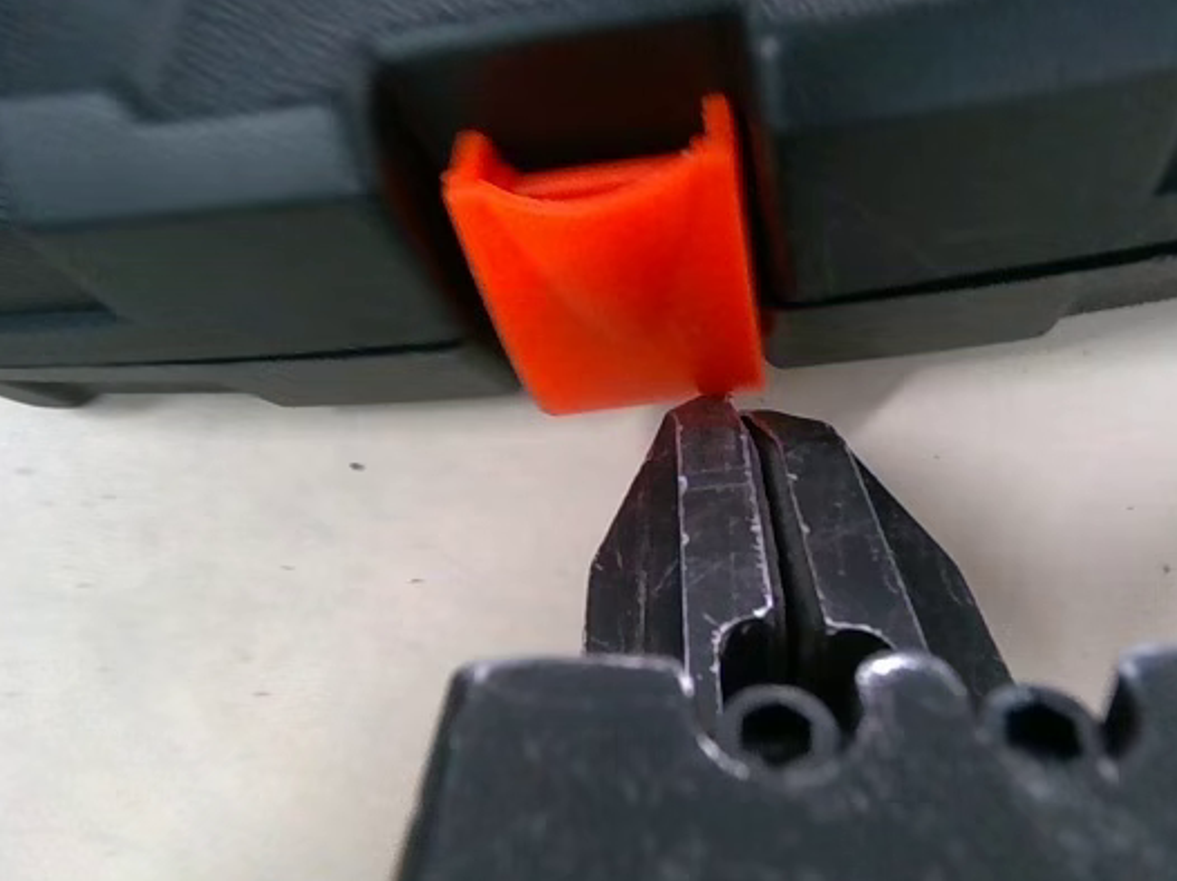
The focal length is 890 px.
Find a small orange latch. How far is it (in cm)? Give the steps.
Pixel: (611, 264)
Opposite edges: (478, 279), (746, 241)
Span in the image = sqrt((746 - 478)**2 + (279 - 241)**2) = 271 px
Actual span ~ 2.3 cm
Depth = focal length * actual span / span in the image = 890 * 2.3 / 271 = 7.6 cm
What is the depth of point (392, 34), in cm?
6.8
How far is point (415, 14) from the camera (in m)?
0.07
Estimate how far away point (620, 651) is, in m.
0.06
